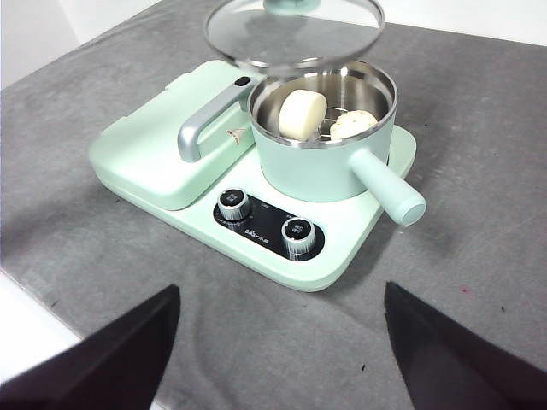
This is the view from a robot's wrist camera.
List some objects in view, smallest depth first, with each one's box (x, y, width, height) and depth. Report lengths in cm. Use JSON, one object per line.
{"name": "mint green pot", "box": [248, 62, 178, 163], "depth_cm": 38.3}
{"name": "mint green electric cooker", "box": [89, 0, 336, 291], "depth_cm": 44.7}

